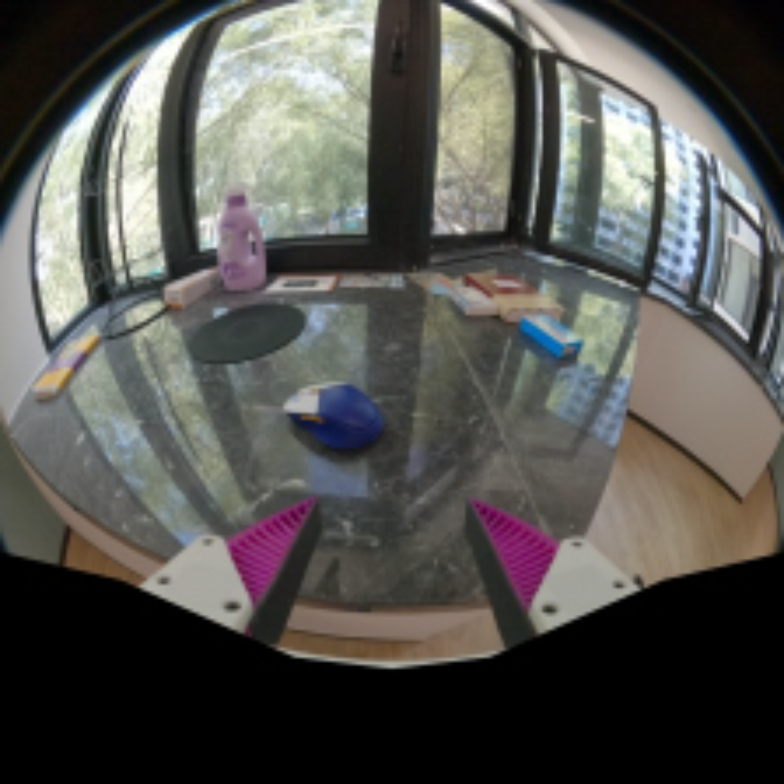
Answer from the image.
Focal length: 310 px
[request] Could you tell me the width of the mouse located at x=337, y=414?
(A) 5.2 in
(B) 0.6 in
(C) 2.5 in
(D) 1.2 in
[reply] (C) 2.5 in
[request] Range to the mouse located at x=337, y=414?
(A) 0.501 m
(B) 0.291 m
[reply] (B) 0.291 m
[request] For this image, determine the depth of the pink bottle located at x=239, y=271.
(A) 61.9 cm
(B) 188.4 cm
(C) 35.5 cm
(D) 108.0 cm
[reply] (A) 61.9 cm
